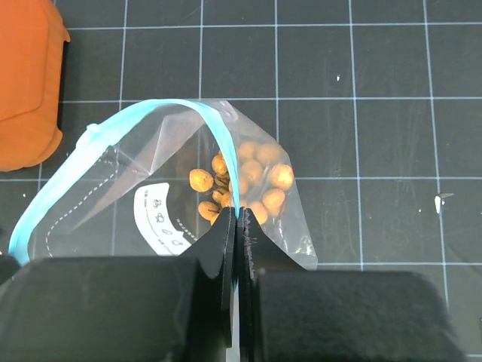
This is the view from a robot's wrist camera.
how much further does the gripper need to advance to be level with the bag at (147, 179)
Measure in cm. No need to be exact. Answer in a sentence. In the gripper's forward direction, the gap from the tips to the bag at (147, 179) measures 17 centimetres.
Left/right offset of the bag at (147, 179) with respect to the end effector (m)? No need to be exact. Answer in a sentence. The arm's lateral step to align the jaws with the bag at (147, 179) is 0.12 metres left.
